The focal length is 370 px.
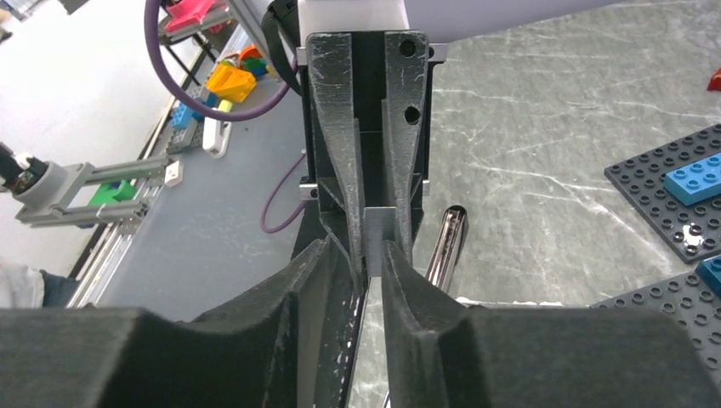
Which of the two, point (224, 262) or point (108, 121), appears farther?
point (108, 121)

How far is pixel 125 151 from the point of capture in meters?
2.519

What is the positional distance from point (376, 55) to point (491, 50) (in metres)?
0.528

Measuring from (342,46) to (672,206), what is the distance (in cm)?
38.9

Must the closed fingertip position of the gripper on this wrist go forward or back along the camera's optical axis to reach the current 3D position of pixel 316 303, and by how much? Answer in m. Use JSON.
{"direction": "back", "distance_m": 0.028}

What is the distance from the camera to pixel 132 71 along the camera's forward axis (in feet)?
8.445

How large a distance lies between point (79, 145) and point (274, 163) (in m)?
2.286

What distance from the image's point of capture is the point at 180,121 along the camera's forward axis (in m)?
0.807

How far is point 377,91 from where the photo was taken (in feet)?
0.649

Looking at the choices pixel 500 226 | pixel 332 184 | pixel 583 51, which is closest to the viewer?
pixel 332 184

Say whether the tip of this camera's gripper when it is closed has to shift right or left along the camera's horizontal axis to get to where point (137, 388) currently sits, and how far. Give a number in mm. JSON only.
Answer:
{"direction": "left", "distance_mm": 17}

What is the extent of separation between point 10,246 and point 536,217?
251.4 cm

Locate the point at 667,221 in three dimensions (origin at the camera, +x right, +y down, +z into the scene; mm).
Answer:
(302, 19, 367)

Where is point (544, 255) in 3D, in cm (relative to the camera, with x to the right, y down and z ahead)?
(19.5, 5.8, 40.4)

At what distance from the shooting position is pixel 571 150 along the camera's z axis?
466 mm

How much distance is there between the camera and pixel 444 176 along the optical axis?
0.518 metres

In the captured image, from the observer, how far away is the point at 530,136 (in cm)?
50.2

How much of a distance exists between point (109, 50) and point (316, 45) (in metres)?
2.978

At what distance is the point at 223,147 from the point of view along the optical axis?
0.757 m

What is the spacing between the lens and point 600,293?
36.2cm

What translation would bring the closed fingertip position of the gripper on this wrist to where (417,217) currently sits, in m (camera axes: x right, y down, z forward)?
(0.035, -0.010, 0.065)

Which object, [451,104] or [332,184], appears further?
[451,104]

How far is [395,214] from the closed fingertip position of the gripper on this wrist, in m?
0.022

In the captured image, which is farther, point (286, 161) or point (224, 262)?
point (286, 161)

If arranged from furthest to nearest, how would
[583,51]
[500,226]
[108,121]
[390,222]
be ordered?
[108,121] > [583,51] > [500,226] > [390,222]

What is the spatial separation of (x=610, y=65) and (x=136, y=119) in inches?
114.26

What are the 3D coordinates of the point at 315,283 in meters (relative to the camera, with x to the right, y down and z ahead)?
(-0.017, 0.027, 0.121)
